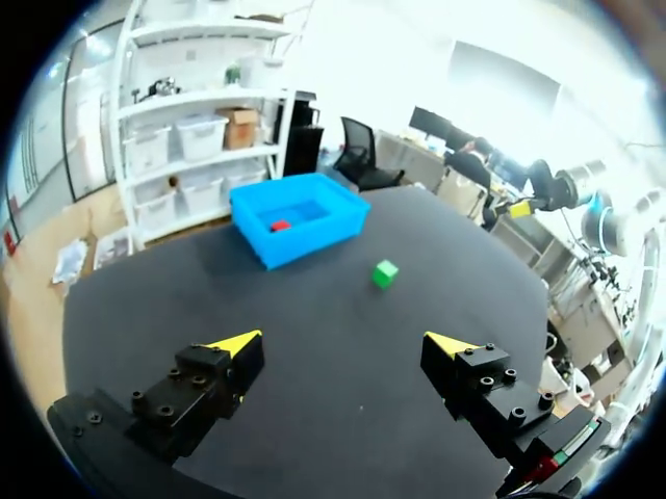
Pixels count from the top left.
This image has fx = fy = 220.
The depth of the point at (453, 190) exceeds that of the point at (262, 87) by 0.67m.
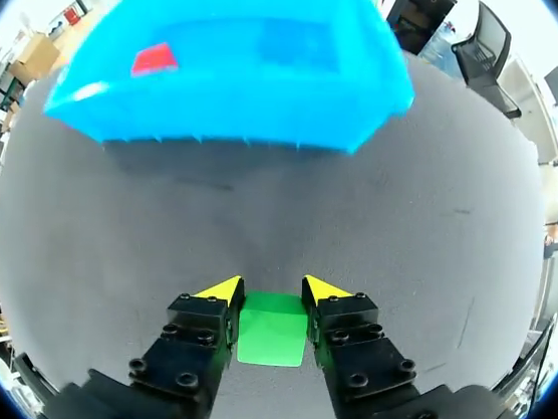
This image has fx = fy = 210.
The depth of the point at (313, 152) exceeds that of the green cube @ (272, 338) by 0.05m.
